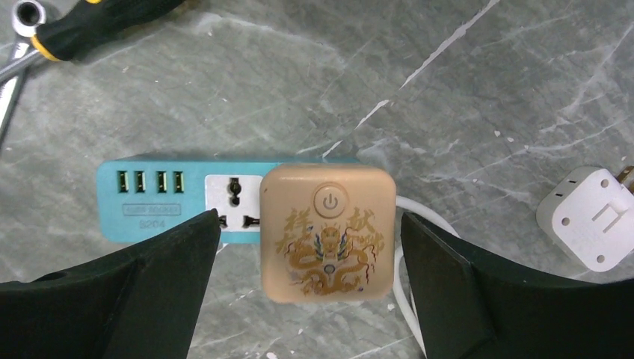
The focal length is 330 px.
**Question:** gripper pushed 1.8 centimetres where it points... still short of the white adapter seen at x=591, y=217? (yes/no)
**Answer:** Yes

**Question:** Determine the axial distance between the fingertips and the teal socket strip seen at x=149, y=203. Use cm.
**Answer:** Roughly 2.6 centimetres

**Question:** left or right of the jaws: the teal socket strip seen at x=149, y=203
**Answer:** Left

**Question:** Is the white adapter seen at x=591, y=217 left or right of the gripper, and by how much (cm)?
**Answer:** 18.8 centimetres to the right

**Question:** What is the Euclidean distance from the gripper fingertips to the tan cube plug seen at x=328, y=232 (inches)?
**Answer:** Roughly 0.8 inches

